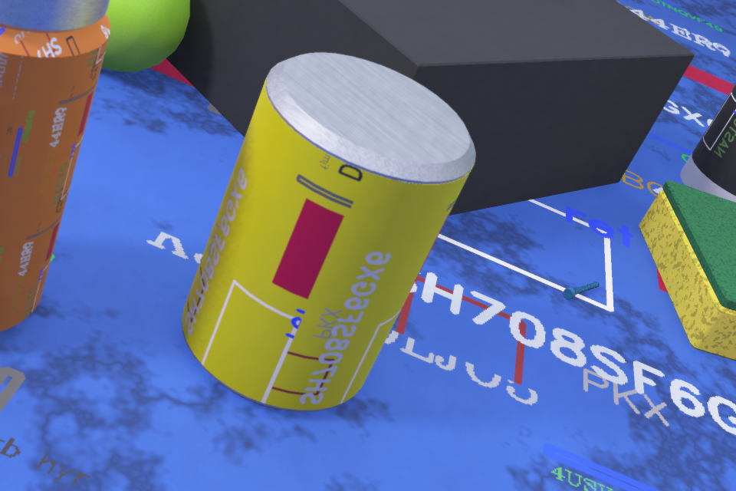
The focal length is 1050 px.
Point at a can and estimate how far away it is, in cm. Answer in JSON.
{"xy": [323, 229], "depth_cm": 32.8}
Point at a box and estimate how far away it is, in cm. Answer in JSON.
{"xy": [484, 58], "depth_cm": 46.9}
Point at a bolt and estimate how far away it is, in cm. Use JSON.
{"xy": [573, 292], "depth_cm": 51.0}
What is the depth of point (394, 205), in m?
0.32
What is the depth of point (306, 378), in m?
0.36
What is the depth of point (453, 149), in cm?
33.8
